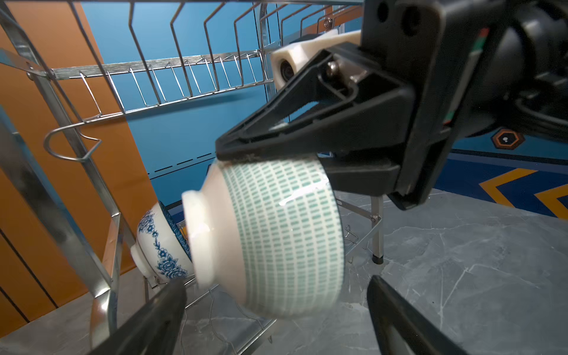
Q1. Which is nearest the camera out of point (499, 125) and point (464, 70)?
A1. point (464, 70)

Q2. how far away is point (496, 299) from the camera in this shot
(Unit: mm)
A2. 246 mm

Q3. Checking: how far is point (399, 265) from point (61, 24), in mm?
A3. 621 mm

